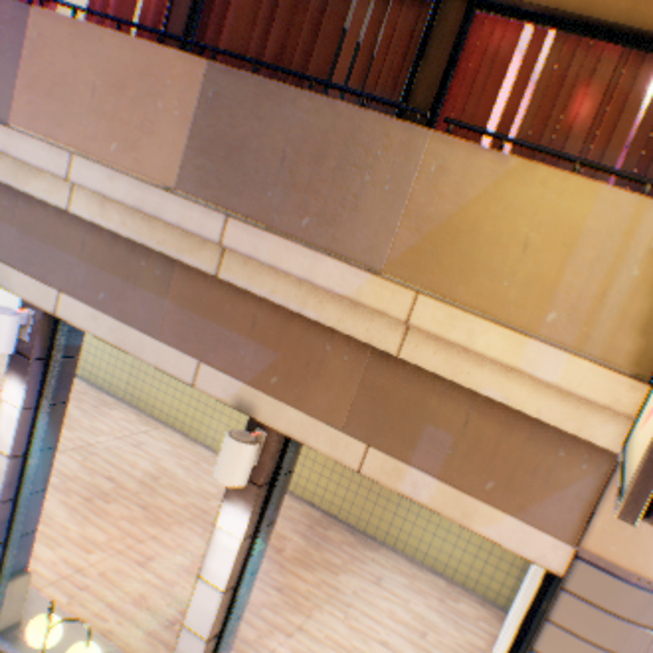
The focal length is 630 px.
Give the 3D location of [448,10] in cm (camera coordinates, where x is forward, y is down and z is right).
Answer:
(603, -284, 114)

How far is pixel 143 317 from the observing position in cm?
605

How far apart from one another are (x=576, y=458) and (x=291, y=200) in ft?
9.51

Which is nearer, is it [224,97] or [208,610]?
[224,97]

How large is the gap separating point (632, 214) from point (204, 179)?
3.32 meters

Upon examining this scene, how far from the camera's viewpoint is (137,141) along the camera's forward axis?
5.75 metres

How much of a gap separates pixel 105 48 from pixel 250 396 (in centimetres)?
323

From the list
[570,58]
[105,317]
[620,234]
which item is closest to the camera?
[620,234]

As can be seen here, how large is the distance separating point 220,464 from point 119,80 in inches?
134

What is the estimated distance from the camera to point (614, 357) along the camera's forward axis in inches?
159

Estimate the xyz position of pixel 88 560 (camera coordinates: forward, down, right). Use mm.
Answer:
(9612, 3605, -3593)

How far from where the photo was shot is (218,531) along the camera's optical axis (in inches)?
227

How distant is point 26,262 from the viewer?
669 cm

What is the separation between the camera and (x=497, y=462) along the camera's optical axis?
4600mm

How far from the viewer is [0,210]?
682cm

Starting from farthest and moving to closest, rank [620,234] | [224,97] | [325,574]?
[325,574] → [224,97] → [620,234]

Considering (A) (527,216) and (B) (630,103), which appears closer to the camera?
(A) (527,216)

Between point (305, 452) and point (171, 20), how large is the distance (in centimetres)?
891

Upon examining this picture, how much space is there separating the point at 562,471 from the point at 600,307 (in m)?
1.22

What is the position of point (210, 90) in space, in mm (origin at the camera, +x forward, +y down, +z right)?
(5408, -1866, -903)

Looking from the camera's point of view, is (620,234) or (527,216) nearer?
(620,234)

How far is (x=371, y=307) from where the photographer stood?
4.82m

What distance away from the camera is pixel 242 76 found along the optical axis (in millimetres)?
5271
